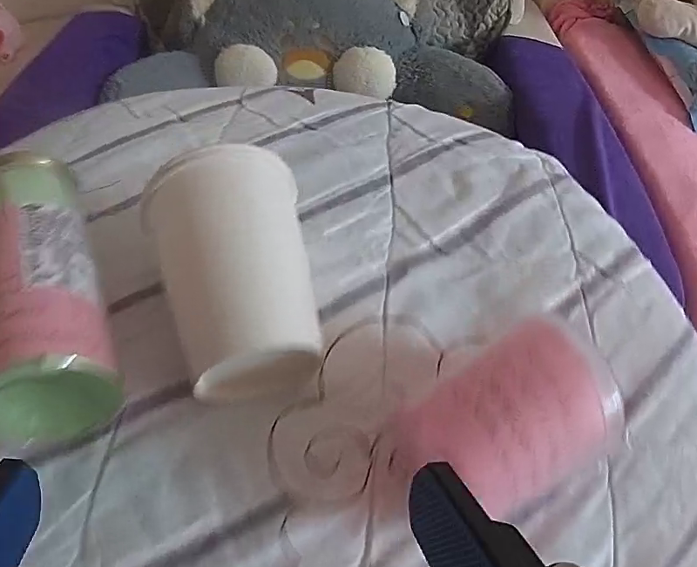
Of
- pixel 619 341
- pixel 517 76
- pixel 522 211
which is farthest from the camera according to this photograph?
pixel 517 76

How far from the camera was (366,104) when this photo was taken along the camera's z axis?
0.380 metres

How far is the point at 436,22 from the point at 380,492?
82.5 centimetres

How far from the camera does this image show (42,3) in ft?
3.399

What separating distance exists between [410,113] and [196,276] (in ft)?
0.763

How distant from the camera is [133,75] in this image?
29.34 inches

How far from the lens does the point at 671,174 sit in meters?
0.637

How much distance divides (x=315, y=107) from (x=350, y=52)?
0.454 metres

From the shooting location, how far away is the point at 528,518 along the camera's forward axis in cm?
19.8

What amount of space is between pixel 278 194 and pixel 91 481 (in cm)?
14.4

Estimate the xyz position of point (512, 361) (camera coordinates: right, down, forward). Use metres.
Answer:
(0.058, 0.026, 0.180)

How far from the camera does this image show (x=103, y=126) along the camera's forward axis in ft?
1.137

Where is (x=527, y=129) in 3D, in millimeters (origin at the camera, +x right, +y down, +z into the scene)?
(248, -205, 678)

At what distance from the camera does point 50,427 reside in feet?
0.619

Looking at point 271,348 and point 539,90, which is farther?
point 539,90

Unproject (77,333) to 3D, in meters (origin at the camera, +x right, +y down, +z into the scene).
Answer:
(-0.098, 0.018, 0.178)

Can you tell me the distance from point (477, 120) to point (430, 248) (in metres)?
0.529

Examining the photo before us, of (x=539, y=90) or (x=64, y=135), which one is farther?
(x=539, y=90)

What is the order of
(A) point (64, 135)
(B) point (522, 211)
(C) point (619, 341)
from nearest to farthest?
(C) point (619, 341) → (B) point (522, 211) → (A) point (64, 135)

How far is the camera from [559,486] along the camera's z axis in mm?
208

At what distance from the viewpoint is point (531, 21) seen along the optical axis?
2.928ft

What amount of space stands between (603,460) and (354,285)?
14.8cm

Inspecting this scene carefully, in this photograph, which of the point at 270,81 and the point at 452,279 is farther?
the point at 270,81
